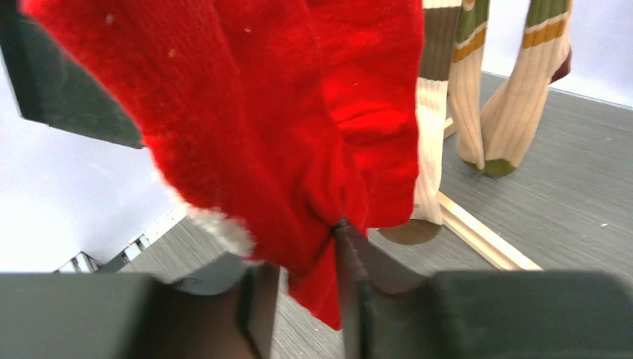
A string stretched from the surface at (428, 159) to the surface at (555, 150) would measure 24.5 cm.
In camera coordinates, the surface at (589, 185) has a depth of 40.5 cm.
Seen from the camera, the surface at (291, 142) lies at a depth of 11.4 cm.
Measured from the camera, the surface at (216, 216) is 8.3 cm away.
